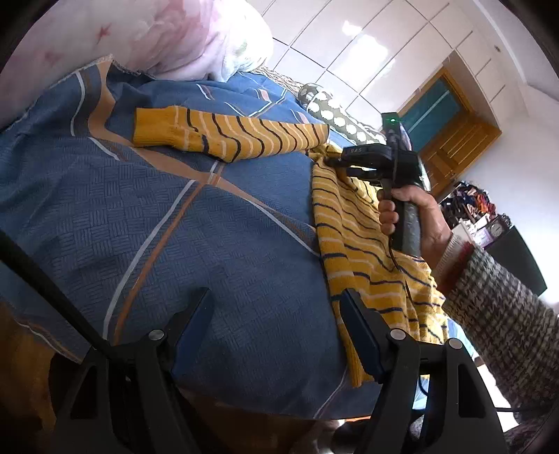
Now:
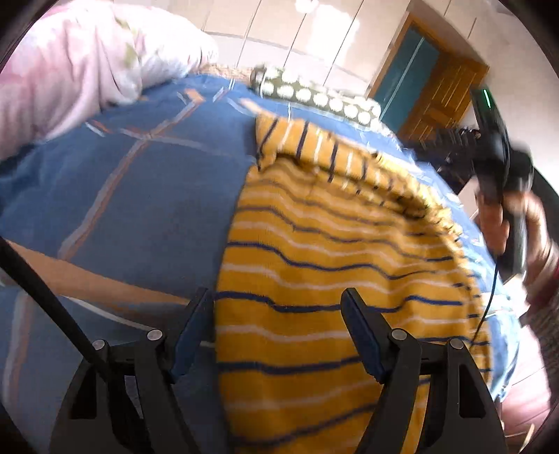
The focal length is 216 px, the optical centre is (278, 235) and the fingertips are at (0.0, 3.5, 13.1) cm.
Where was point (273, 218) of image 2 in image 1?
[336, 199]
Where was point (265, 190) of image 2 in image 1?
[329, 183]
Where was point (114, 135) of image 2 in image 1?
[220, 104]
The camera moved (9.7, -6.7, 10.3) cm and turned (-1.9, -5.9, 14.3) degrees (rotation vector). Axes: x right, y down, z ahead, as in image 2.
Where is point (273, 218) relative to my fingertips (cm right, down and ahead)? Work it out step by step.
Same point in image 1: (336, 199)
Lens distortion: small
Corrected for the turn = (336, 199) rotated by (1.9, 5.9, -14.3) degrees = (349, 174)
Disparity in x = 349 - 273 = 76 px
Pixels from centre = 349 - 278 = 71 px
Depth = (focal length * move right - pixels from centre * move ahead) / disparity = (216 * 9.7 - 71 * 10.3) / 76 = (2095.2 - 731.3) / 76 = 1363.9 / 76 = 17.9 cm
Right of the camera = (x - centre x) * depth / focal length = (273 - 278) * 17.9 / 216 = -0.4 cm
Down from the camera = (y - centre y) * depth / focal length = (218 - 235) * 17.9 / 216 = -1.4 cm
From the fingertips = (right, down, depth) - fingertips = (-0.4, -1.4, 17.9) - (0.0, 3.5, 13.1) = (-0.4, -4.9, 4.8) cm
Between the fingers? no
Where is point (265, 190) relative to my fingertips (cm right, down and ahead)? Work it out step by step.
Same point in image 1: (329, 183)
Lens distortion: small
Corrected for the turn = (329, 183) rotated by (1.9, 5.9, -14.3) degrees = (337, 160)
Disparity in x = 337 - 265 = 72 px
Pixels from centre = 337 - 278 = 59 px
Depth = (focal length * move right - pixels from centre * move ahead) / disparity = (216 * 9.7 - 59 * 10.3) / 72 = (2095.2 - 607.7) / 72 = 1487.5 / 72 = 20.7 cm
Right of the camera = (x - centre x) * depth / focal length = (265 - 278) * 20.7 / 216 = -1.2 cm
Down from the camera = (y - centre y) * depth / focal length = (190 - 235) * 20.7 / 216 = -4.3 cm
From the fingertips = (right, down, depth) - fingertips = (-1.2, -4.3, 20.7) - (0.0, 3.5, 13.1) = (-1.2, -7.8, 7.6) cm
Between the fingers? no
